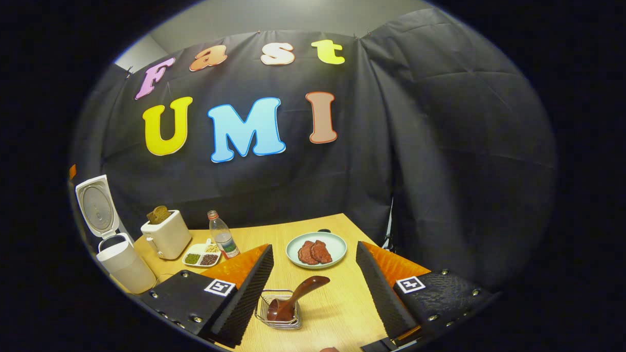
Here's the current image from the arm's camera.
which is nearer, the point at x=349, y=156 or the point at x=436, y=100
The point at x=436, y=100 is nearer.
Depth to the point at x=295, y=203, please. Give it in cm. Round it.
Approximately 84 cm.
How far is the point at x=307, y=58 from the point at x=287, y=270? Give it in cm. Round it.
The distance is about 113 cm.
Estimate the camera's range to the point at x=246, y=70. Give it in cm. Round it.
I'd estimate 65 cm.
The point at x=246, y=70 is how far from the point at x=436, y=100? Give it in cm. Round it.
I get 92 cm.
